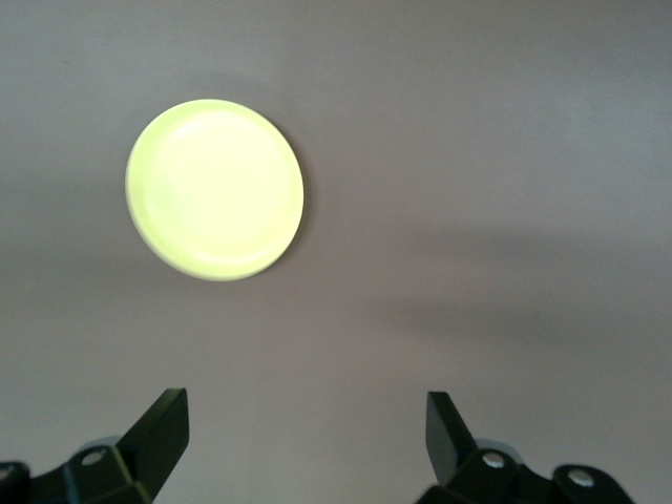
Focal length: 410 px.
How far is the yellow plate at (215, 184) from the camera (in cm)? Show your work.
Real size ~ 18.8 cm
Edges: (214, 100), (214, 279)
Apparent size = 279 - 100 = 179 px
Depth = focal length * real size / apparent size = 410 * 18.8 / 179 = 43.1 cm
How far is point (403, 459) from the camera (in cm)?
50.0
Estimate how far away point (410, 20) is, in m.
0.390
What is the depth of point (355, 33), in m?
0.395
